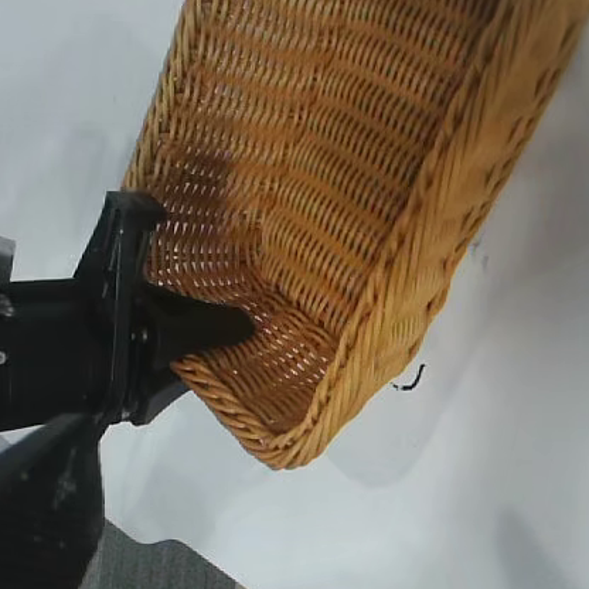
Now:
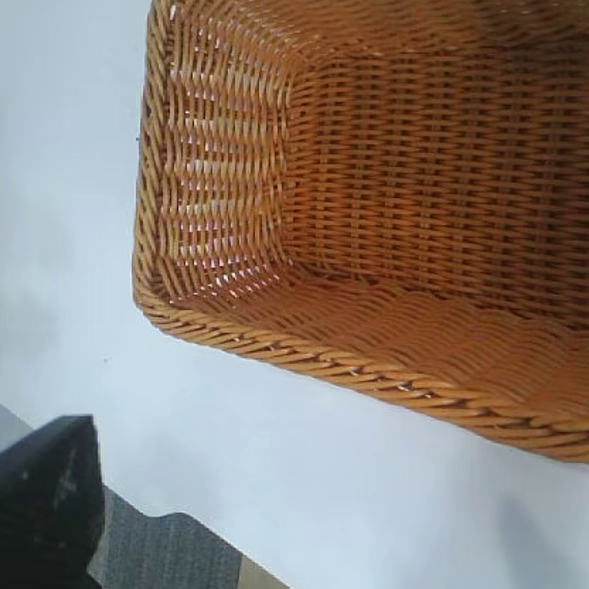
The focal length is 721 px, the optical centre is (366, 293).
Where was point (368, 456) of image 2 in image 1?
[361, 482]
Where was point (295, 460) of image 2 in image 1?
[287, 486]
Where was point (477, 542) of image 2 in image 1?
[469, 569]
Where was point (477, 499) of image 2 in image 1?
[469, 525]
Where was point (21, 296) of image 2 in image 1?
hidden
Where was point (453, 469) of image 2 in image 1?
[445, 495]
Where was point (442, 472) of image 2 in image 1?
[434, 498]
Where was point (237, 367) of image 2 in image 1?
hidden
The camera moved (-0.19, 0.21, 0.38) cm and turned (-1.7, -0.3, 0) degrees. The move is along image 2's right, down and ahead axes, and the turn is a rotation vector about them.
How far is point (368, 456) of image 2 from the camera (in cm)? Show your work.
In image 1: (361, 482)
Lens distortion: small
Corrected for the turn = (361, 482) rotated by (1.7, 0.3, 0) degrees = (365, 459)
Shift in x = 365 - 368 = -3 px, too small to triangulate
Depth by eye ≈ 39.8 cm
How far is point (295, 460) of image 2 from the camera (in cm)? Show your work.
In image 1: (287, 486)
Lens distortion: small
Corrected for the turn = (287, 486) rotated by (1.7, 0.3, 0) degrees = (291, 463)
Shift in x = 291 - 295 = -4 px, too small to triangulate
Depth by eye ≈ 43.5 cm
